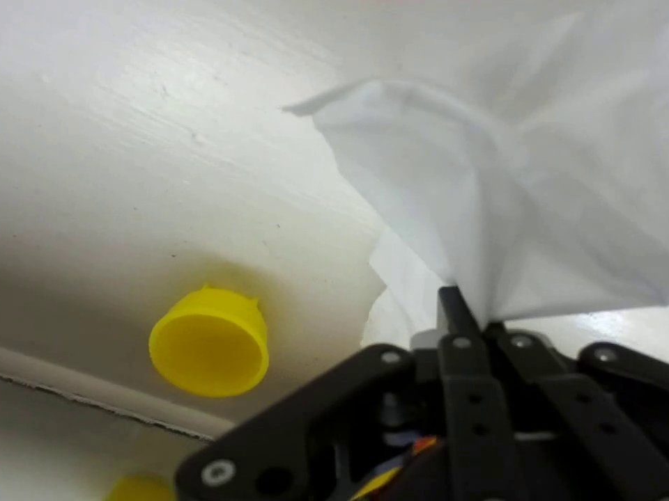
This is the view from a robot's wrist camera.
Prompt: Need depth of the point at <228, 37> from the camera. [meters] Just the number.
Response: 0.210

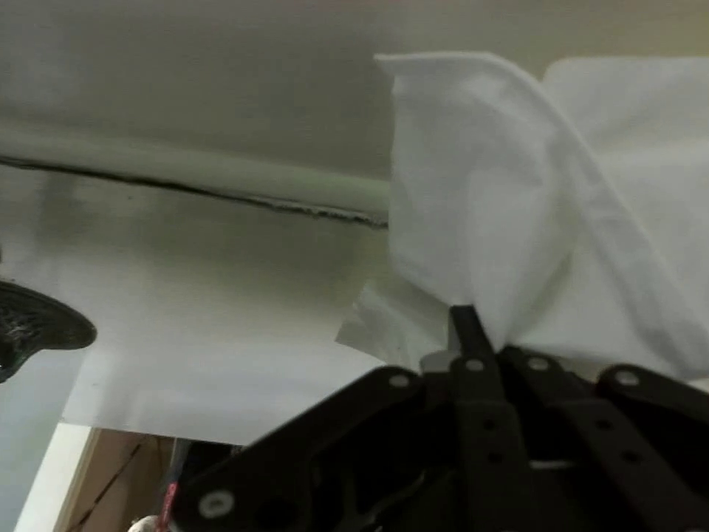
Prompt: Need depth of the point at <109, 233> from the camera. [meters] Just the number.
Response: 0.253

